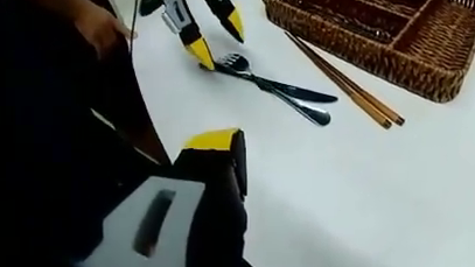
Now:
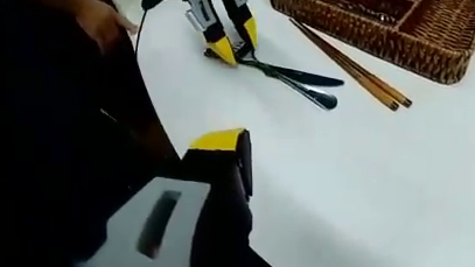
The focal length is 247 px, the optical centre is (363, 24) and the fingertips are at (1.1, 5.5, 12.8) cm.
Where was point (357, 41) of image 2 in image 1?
[352, 57]
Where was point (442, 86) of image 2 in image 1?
[436, 105]
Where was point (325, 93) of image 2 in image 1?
[318, 110]
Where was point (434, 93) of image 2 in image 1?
[428, 112]
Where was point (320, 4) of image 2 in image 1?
[315, 19]
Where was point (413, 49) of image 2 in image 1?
[407, 67]
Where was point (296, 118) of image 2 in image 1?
[289, 133]
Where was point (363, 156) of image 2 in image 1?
[355, 172]
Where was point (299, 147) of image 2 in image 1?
[292, 160]
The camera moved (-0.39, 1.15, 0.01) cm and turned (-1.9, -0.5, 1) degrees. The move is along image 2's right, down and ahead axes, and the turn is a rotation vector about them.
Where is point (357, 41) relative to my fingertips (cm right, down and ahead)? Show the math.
In image 1: (352, 57)
Lens distortion: small
Without the rotation = (352, 57) rotated by (1.9, 0.5, -1) degrees = (355, 49)
Disparity in y = 49 - 41 = 8 px, too small to triangulate
Estimated depth ≈ 33.8 cm
Right of the camera = (x - centre x) * depth / focal length = (357 - 363) * 33.8 / 247 = -0.8 cm
Down from the camera = (y - centre y) * depth / focal length = (41 - 24) * 33.8 / 247 = 2.3 cm
From the fingertips = (right, down, depth) - fingertips = (-0.8, 2.3, 33.8) - (1.1, 5.5, 12.8) = (-1.9, -3.2, 21.0) cm
If I closed now, would that point be between the fingertips? no
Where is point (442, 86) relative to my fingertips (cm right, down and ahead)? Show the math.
In image 1: (436, 105)
Lens distortion: small
Without the rotation = (436, 105) rotated by (1.9, 0.5, -1) degrees = (439, 95)
Disparity in y = 95 - 86 = 9 px, too small to triangulate
Estimated depth ≈ 29.2 cm
Right of the camera ≈ 9.9 cm
Down from the camera ≈ 7.8 cm
From the fingertips = (right, down, depth) - fingertips = (9.9, 7.8, 29.2) - (1.1, 5.5, 12.8) = (8.8, 2.3, 16.4) cm
If I closed now, would that point be between the fingertips? no
